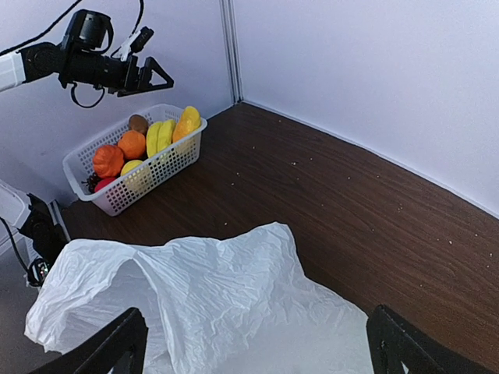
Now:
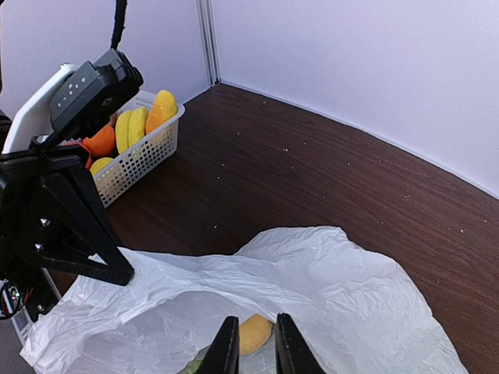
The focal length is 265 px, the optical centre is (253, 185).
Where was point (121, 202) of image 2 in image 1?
[147, 199]
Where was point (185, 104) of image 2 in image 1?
[208, 119]
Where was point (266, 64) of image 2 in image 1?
[282, 86]
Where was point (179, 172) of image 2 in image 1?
[199, 177]
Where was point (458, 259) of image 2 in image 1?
[443, 267]
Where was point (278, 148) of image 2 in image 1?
[287, 161]
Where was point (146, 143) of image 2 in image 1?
[172, 150]
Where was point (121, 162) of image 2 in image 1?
[149, 164]
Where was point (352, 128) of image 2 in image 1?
[356, 147]
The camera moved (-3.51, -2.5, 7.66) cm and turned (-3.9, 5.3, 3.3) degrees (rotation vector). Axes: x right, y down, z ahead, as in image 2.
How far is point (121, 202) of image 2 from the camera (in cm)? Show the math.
In image 1: (147, 199)
Lens distortion: too large to triangulate
Depth ≈ 49.0 cm
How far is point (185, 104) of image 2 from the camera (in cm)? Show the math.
In image 1: (208, 119)
Lens distortion: small
Corrected for the turn = (208, 119) rotated by (3.9, -5.3, -3.3) degrees = (177, 101)
Shift in x = 177 - 185 = -8 px, too small to triangulate
Depth ≈ 73.1 cm
